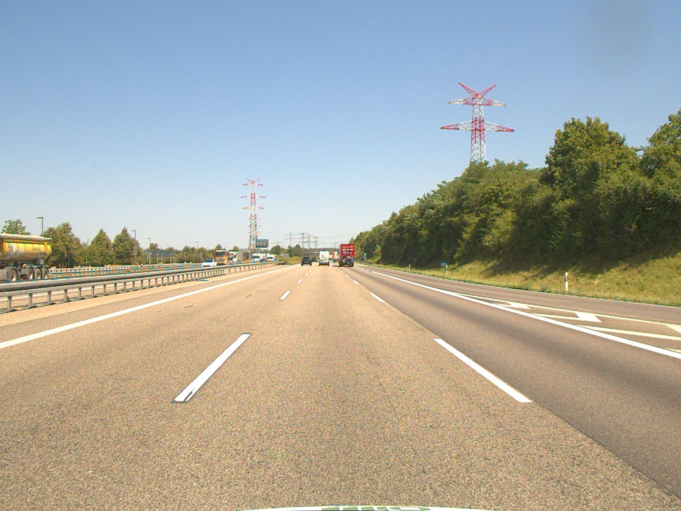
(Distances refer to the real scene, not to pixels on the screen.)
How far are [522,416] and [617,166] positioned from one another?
44562 mm

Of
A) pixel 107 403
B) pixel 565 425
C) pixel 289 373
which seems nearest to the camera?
pixel 565 425

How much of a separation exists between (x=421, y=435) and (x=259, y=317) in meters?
11.9

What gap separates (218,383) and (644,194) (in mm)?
34496

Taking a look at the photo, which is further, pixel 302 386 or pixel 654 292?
pixel 654 292

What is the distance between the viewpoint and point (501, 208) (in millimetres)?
66949

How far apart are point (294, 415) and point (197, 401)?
3.94 ft

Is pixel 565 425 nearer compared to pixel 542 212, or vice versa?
pixel 565 425

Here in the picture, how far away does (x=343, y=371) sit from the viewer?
941cm

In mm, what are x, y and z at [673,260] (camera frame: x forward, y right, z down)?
(34403, 16644, 225)

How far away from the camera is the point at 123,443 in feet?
18.5

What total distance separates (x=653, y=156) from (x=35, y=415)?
39786mm

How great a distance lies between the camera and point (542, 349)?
12.2 m

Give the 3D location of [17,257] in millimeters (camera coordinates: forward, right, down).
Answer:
(45629, -21450, 147)

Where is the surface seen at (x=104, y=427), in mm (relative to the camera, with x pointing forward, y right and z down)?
(6154, -2115, 1467)

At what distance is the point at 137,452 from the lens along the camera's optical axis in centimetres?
541

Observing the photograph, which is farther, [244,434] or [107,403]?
[107,403]

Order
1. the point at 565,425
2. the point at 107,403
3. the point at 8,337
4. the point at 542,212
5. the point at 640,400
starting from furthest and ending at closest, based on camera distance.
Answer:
1. the point at 542,212
2. the point at 8,337
3. the point at 640,400
4. the point at 107,403
5. the point at 565,425

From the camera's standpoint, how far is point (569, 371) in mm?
9865

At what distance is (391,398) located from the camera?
7745 mm

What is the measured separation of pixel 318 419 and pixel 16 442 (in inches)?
104

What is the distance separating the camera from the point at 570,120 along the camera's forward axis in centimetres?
5365

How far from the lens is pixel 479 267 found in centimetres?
6259
